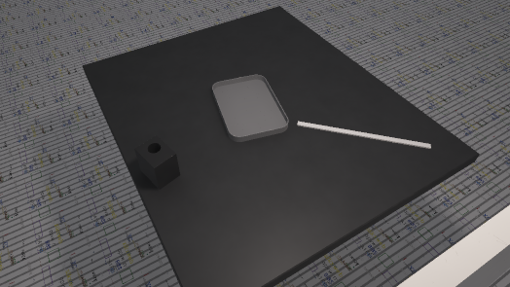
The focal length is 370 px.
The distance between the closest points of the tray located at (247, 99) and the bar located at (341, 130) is 2.0cm.
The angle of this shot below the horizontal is 49 degrees.
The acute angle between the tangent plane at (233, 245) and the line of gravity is 90 degrees.
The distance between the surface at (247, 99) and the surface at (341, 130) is 22.9cm.
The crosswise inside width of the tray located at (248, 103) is 13.4cm.
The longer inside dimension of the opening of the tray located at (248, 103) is 19.0cm.
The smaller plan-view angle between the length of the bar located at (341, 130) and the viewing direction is 79 degrees.
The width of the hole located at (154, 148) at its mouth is 2.5cm.
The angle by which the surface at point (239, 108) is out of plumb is 90 degrees.
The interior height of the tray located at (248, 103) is 1.4cm.
